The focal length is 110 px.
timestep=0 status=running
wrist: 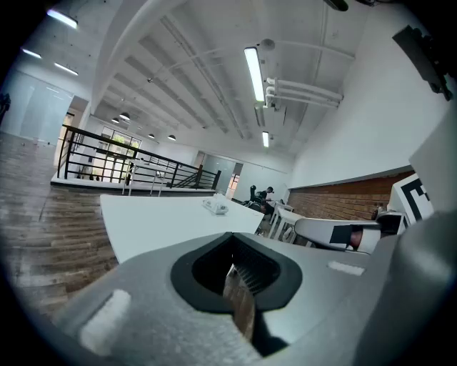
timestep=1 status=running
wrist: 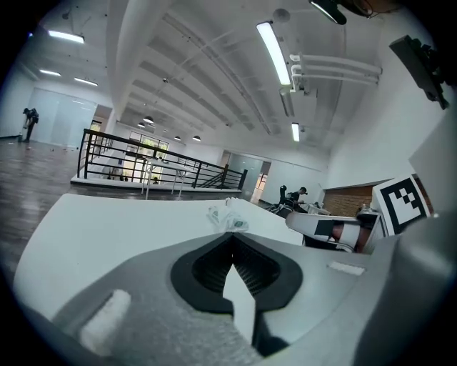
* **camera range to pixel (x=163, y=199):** 1.9 meters
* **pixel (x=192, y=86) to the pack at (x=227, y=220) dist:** 4.2 meters
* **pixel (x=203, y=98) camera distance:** 3.4 meters
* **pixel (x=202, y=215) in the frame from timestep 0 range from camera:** 0.6 meters
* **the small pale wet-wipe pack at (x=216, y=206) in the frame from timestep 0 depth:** 0.6 meters
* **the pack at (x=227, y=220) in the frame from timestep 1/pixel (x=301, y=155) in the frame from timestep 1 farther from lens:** Pixel (x=301, y=155) in the frame from timestep 1
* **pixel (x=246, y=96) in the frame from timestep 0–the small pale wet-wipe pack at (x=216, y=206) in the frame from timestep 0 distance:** 3.1 meters
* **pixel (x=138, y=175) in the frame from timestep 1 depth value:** 2.6 meters
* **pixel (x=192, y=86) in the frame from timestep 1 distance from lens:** 2.7 meters
